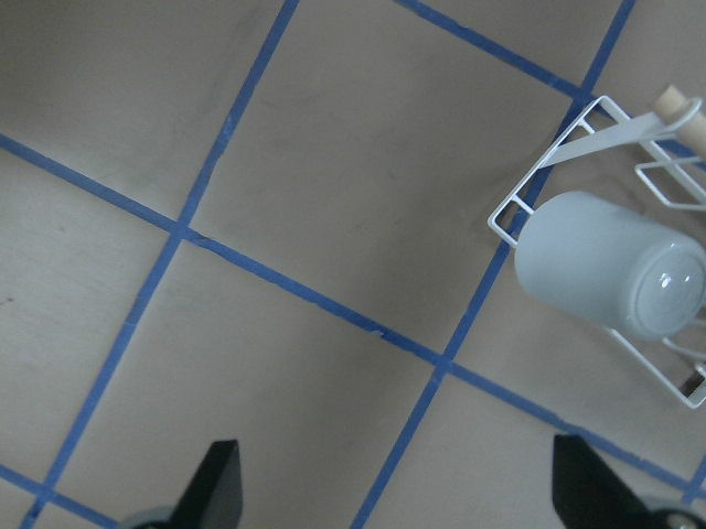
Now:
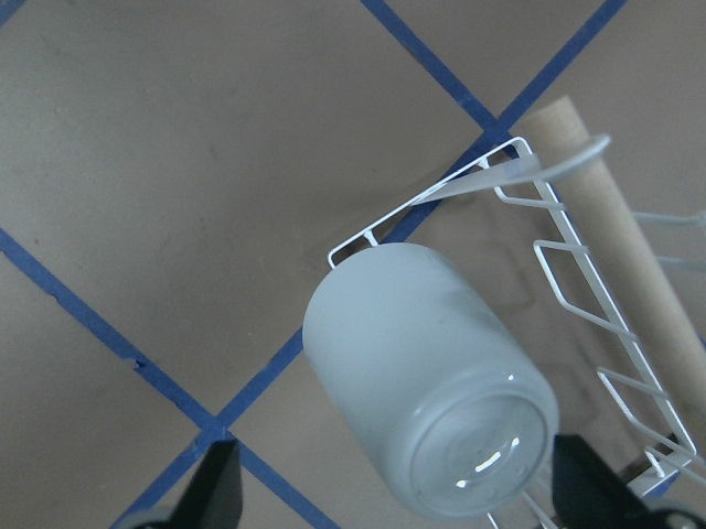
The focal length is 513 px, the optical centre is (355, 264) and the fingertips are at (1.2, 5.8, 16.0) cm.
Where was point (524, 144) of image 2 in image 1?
[608, 100]
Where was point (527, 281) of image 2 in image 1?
[637, 197]
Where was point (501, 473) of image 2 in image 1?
[683, 301]
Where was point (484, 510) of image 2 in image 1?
[676, 329]
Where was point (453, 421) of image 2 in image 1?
[652, 277]
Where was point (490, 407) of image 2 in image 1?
[670, 263]
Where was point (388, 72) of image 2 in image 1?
[494, 80]
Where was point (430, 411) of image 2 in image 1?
[638, 274]
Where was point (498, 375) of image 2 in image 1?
[666, 245]
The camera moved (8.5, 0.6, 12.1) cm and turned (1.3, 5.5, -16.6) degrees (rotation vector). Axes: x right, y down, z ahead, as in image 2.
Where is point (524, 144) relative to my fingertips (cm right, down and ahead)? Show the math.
In image 1: (608, 100)
Lens distortion: small
Corrected for the turn = (608, 100) rotated by (-1.3, -5.5, 16.6) degrees = (581, 188)
Shift in x = 581 - 524 = 57 px
Pixels from centre = 581 - 355 = 226 px
Depth = (focal length × move right - pixels from centre × move ahead) / shift = (513 × 8.5 - 226 × 12.1) / 57 = (4360.5 - 2734.6) / 57 = 1625.9 / 57 = 28.5 cm
Right of the camera = (x - centre x) × depth / focal length = (524 - 355) × 28.5 / 513 = 9.4 cm
Down from the camera = (y - centre y) × depth / focal length = (144 - 264) × 28.5 / 513 = -6.7 cm
Offset = (right, down, depth) - fingertips = (9.4, -6.7, 28.5) - (1.2, 5.8, 16.0) = (8.2, -12.5, 12.5) cm
Between the fingers? no
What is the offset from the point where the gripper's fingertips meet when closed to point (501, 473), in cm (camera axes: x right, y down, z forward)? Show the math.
In image 1: (683, 301)
Lens distortion: small
Corrected for the turn = (683, 301) rotated by (-1.3, -5.5, 16.6) degrees = (595, 391)
Shift in x = 595 - 501 = 94 px
Pixels from centre = 595 - 355 = 240 px
Depth = (focal length × move right - pixels from centre × move ahead) / shift = (513 × 8.5 - 240 × 12.1) / 94 = (4360.5 - 2904) / 94 = 1456.5 / 94 = 15.5 cm
Right of the camera = (x - centre x) × depth / focal length = (501 - 355) × 15.5 / 513 = 4.4 cm
Down from the camera = (y - centre y) × depth / focal length = (473 - 264) × 15.5 / 513 = 6.3 cm
Offset = (right, down, depth) - fingertips = (4.4, 6.3, 15.5) - (1.2, 5.8, 16.0) = (3.2, 0.5, -0.5) cm
Between the fingers? maybe
